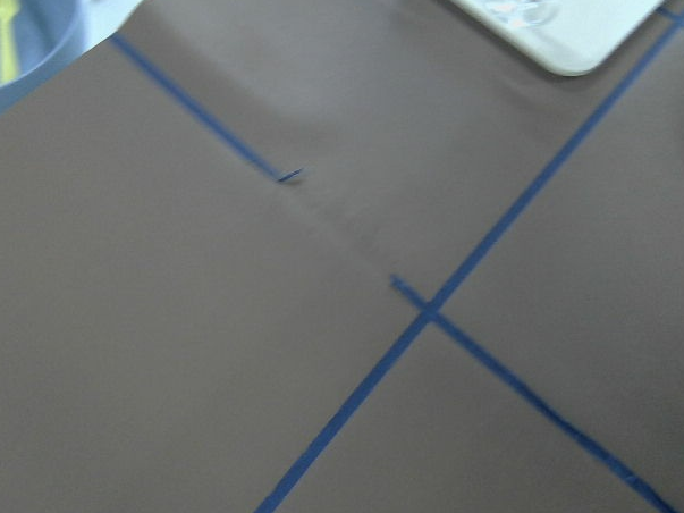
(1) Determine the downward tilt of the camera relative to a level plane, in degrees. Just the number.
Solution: 68
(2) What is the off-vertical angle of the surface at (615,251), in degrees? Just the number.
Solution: 90
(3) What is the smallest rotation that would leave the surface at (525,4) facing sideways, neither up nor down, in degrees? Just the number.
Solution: 84
